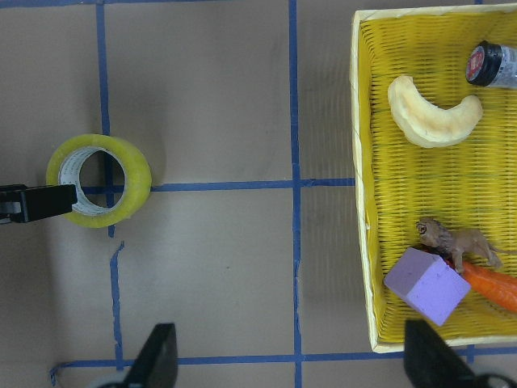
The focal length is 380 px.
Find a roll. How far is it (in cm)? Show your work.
Location: (69, 158)
Opposite edges: (78, 136), (122, 219)
Apparent span = √((122 − 78)² + (219 − 136)²) = 94 px
Physical span ≈ 10.7 cm
Depth = focal length × physical span / apparent span = 380 × 10.7 / 94 = 43.3 cm
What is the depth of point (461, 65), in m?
0.47
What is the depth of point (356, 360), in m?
0.51
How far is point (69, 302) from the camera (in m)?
0.50
